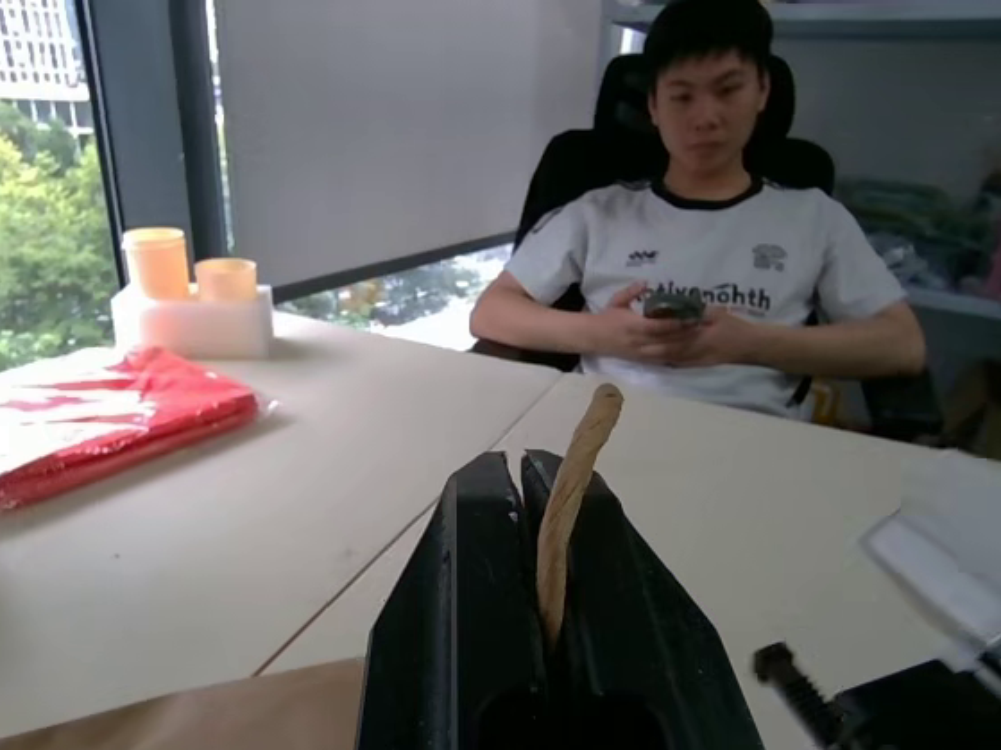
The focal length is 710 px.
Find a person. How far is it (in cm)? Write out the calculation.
Pixel: (713, 269)
Edges: (484, 338), (791, 188)
Span in the image = √((791 − 484)² + (338 − 188)²) = 342 px
Physical span ≈ 47.5 cm
Depth = focal length × physical span ÷ span in the image = 710 × 47.5 ÷ 342 = 98.6 cm
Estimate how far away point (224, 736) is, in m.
0.32
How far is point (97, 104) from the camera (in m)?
0.83
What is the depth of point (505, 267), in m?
1.07
